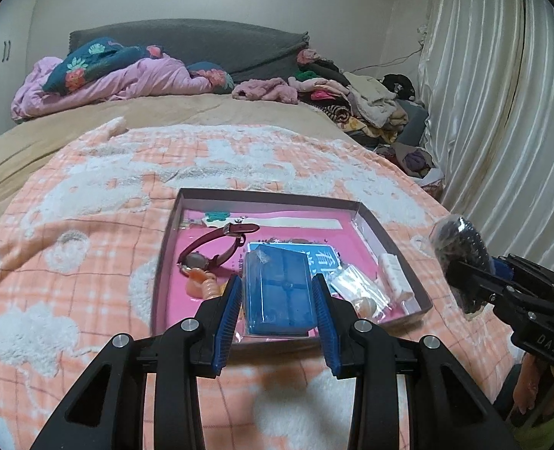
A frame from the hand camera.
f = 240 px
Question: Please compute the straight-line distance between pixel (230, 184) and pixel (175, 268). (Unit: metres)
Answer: 0.209 metres

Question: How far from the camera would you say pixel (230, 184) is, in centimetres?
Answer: 41.4 centimetres

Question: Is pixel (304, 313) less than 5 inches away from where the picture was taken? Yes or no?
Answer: yes

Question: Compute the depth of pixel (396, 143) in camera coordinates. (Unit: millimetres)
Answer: 1567 millimetres

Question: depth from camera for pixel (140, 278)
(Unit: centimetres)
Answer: 22.4 centimetres

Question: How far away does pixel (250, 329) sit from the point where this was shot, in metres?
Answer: 0.093 metres

